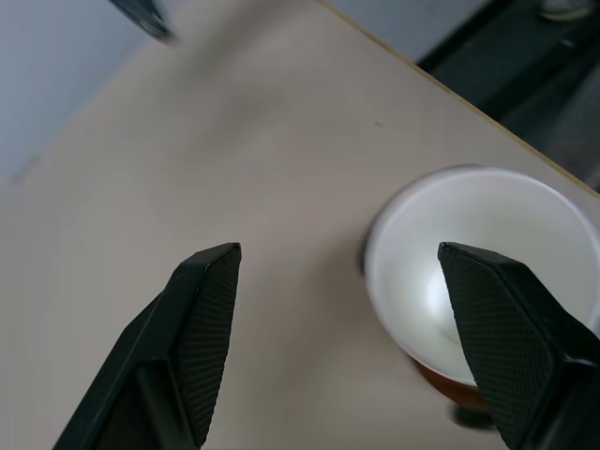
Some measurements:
how far pixel (224, 339) from pixel (545, 429)
Report lengths in centimetres. A rough figure will do. Tell me briefly.
About 6 cm, straight-line.
Is the distance from the camera to pixel (523, 82) smaller than the distance from the camera to pixel (169, 332)?
nope
If I'm looking through this camera, how far away is pixel (224, 339), in centimetres? A rough figure will do. Tell me briefly.
Depth: 8 cm.
What distance separates pixel (545, 429) from the camera, in centimetres? A rough figure will do. Answer in a sentence.
It's about 6 cm away.
Determine the distance from pixel (523, 82) to pixel (588, 202). Report lengths in centimetres. A rough figure will do. Tell me briefly.
Around 91 cm.
Distance of pixel (144, 337) from the lens, in centimetres? A rough figure will do. Answer in a sentence.
The camera is 6 cm from pixel (144, 337).
Give the range difference of pixel (588, 202) relative to pixel (512, 395). Report lengths in centimetres. A rough figure will do. Tell me briefly.
Roughly 15 cm farther from the camera.
Please estimate how far pixel (512, 395) lies from pixel (169, 332). Report lengths in centimetres. A rough figure will do. Tell me briefly.
6 cm
